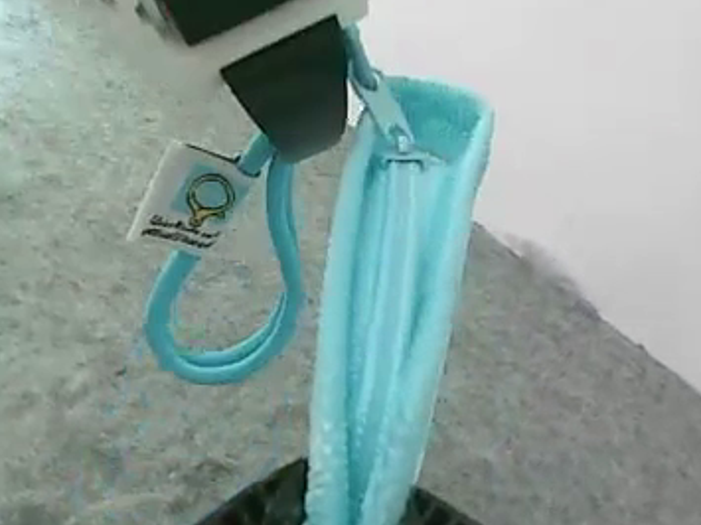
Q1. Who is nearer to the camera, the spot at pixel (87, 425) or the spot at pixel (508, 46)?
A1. The spot at pixel (87, 425)

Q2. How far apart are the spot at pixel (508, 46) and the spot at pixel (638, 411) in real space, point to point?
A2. 222 mm

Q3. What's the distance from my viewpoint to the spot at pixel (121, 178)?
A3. 473 mm

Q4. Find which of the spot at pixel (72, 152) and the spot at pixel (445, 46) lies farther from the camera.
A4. The spot at pixel (445, 46)

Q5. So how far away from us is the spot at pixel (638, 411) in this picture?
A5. 486 mm

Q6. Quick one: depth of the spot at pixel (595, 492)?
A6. 426 mm

